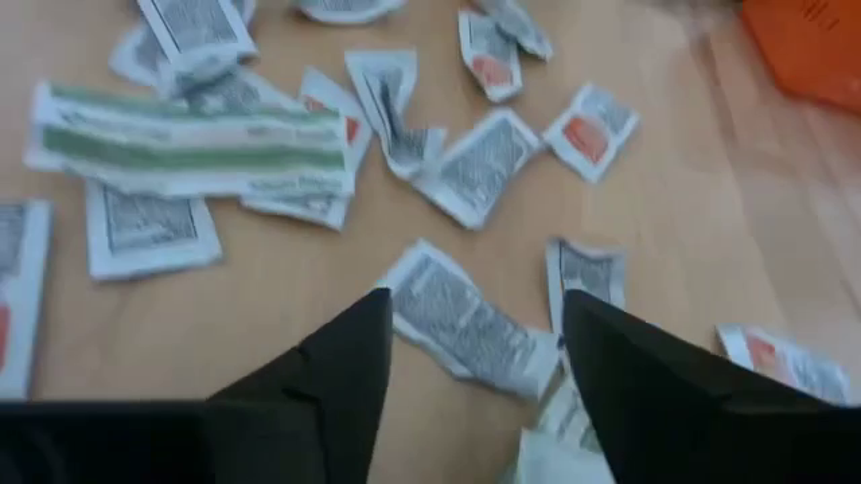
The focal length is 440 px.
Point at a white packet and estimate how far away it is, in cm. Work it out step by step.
Location: (494, 351)
Opposite edges: (389, 270), (546, 386)
Size in the image = sqrt((546 - 389)**2 + (386 - 270)**2) = 195 px
True size ~ 6.3 cm
Distance = focal length * true size / size in the image = 440 * 6.3 / 195 = 14.2 cm
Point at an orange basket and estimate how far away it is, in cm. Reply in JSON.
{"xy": [805, 31], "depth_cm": 26.5}
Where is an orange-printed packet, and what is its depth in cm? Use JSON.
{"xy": [770, 355], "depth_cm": 17.9}
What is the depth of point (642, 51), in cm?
27.2
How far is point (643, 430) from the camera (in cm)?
7.1
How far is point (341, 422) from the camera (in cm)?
7.3
